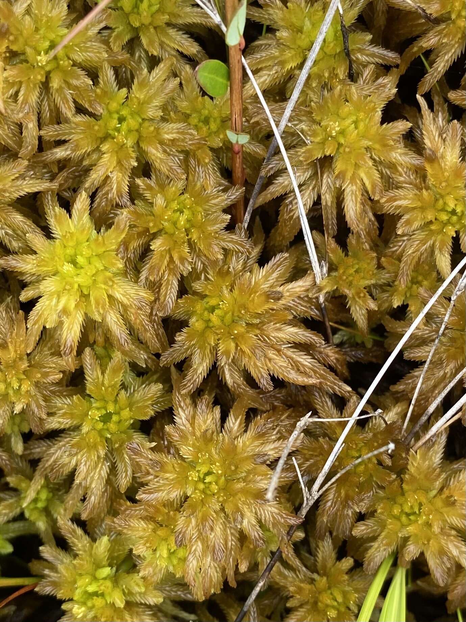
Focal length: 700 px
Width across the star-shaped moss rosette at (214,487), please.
1.8 cm
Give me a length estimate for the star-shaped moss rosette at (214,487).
2.5 cm
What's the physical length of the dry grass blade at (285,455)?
1.2 cm
